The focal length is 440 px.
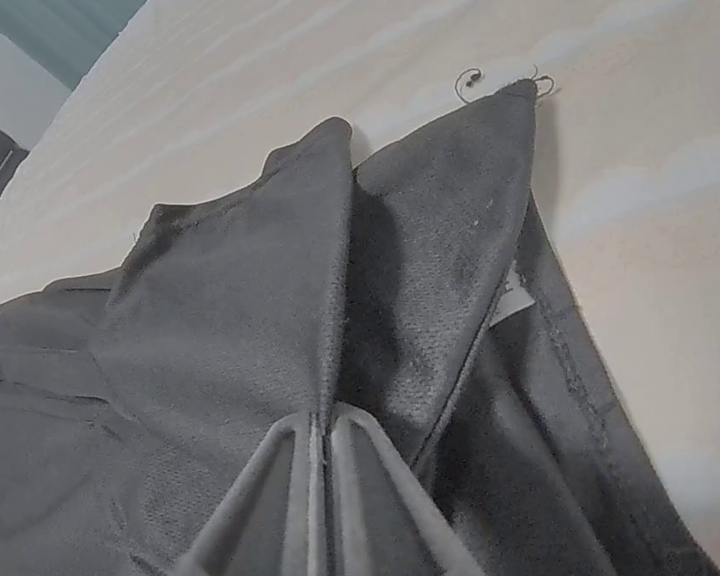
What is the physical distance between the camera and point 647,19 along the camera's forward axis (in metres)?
0.131

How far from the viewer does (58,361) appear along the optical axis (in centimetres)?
23.2

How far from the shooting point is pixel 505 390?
108mm

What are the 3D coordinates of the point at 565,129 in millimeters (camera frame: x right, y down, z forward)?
(70, -50, 137)

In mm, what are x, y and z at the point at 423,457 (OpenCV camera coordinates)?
(15, 41, 107)

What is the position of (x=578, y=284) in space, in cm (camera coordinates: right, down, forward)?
(5.9, 0.1, 11.7)

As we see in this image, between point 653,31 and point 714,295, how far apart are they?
100 millimetres

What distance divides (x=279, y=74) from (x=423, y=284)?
21.7 centimetres

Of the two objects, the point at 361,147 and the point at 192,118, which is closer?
the point at 361,147

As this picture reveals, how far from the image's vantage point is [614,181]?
12.1 centimetres

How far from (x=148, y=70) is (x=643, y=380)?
2.119 feet

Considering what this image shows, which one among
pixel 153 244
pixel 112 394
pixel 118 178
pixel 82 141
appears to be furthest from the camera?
pixel 82 141

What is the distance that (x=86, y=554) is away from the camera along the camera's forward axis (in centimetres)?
15.2

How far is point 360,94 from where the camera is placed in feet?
0.685

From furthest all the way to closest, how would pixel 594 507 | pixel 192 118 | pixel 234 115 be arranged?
pixel 192 118 > pixel 234 115 > pixel 594 507

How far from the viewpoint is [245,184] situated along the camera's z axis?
0.229 metres

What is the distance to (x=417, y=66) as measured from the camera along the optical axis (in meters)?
0.193

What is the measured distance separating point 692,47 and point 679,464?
0.418ft

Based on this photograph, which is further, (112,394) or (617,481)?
(112,394)

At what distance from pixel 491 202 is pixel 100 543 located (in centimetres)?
18.4

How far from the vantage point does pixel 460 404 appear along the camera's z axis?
4.38 inches

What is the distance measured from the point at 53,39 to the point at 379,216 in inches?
99.22

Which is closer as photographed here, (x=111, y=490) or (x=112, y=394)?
(x=111, y=490)
